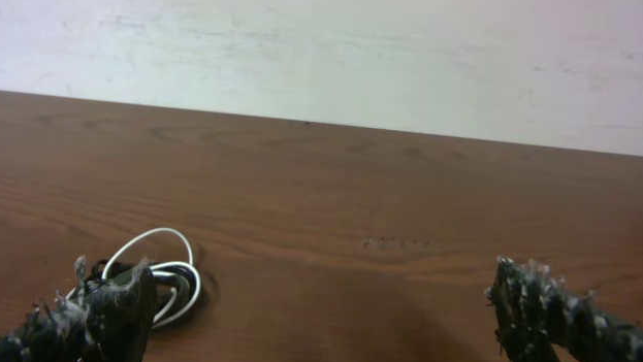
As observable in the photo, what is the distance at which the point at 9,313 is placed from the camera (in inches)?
10.18

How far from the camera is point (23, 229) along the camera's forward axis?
1.104 ft

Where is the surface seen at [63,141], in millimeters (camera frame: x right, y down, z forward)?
(-386, -59, 491)

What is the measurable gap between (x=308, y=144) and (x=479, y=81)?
28.3cm

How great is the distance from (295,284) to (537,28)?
1.600 ft

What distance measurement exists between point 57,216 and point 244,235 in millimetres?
206

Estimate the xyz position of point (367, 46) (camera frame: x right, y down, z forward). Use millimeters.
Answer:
(70, -202, 504)

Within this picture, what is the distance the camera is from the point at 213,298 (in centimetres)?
28.3

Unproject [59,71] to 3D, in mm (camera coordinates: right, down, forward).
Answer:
(-474, -198, 593)

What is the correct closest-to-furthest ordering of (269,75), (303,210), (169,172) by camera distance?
(303,210) < (169,172) < (269,75)

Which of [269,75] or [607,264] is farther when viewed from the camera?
[269,75]

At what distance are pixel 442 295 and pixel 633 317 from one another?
16.5cm

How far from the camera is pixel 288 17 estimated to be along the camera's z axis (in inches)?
19.51

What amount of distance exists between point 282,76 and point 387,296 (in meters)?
0.38

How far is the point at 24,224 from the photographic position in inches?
13.48

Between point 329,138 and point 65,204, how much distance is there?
0.37 meters

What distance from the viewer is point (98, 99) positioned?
611 mm

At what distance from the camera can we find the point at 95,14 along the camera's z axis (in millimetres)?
532

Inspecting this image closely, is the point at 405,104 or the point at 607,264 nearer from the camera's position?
the point at 607,264

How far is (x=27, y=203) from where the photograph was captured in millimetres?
369

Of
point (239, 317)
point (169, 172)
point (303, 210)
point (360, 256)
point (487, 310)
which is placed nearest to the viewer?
point (239, 317)

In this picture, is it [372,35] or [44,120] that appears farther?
[44,120]

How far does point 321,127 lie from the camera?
58.8 centimetres
